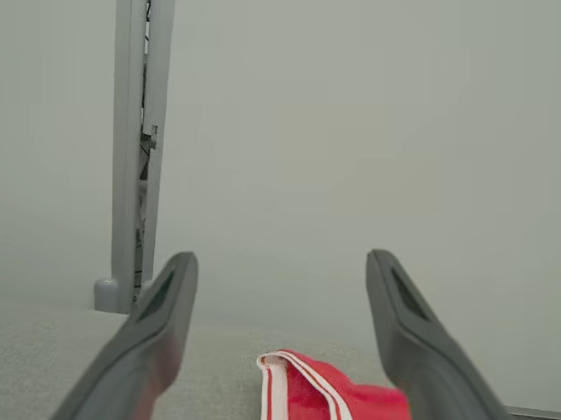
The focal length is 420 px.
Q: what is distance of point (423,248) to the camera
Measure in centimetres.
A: 69.4 cm
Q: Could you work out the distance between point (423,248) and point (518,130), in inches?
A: 9.0 in
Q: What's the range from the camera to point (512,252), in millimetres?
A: 703 mm
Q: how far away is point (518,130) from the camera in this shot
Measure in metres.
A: 0.619 m
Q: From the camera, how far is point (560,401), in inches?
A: 33.3 in
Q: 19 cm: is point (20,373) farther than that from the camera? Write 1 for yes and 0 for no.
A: 1
